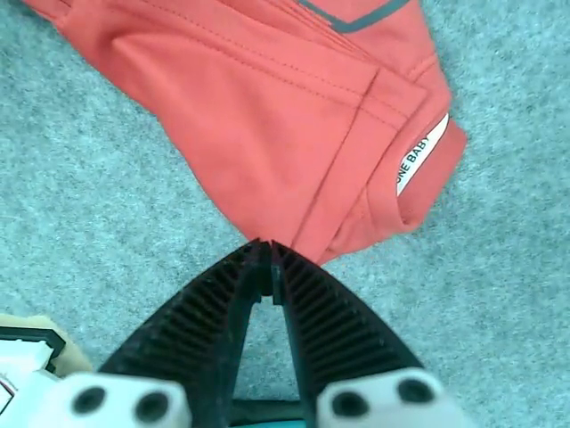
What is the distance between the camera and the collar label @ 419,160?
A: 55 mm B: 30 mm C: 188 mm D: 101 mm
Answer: C
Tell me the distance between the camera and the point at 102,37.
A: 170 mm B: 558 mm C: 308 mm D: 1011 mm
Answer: A
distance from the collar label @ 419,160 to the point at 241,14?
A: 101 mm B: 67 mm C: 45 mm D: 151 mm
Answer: A
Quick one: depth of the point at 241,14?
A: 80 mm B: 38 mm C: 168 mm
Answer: C
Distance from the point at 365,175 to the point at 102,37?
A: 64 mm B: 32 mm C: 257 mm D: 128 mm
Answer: D
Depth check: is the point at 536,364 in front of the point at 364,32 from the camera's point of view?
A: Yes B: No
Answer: B
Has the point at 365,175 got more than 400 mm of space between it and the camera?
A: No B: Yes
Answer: A
